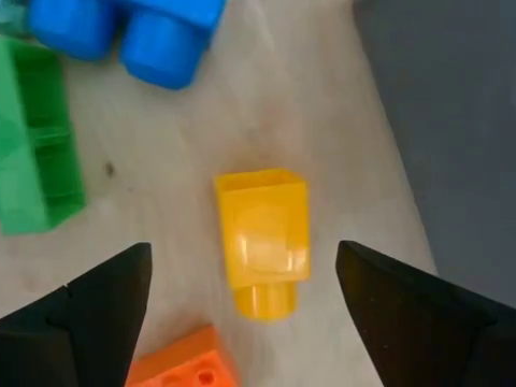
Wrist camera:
Question: How far is the orange two-by-four brick located at x=191, y=364 laterally from where the fingertips are?
Answer: Left 1.8 cm.

Question: In the direction the gripper is pointing, how far off is the orange two-by-four brick located at x=191, y=364?
Answer: Approximately 1.5 cm.

Question: As the gripper's camera sees it, which way, up or down, to aim at the orange two-by-four brick located at x=191, y=364?
Answer: Down.

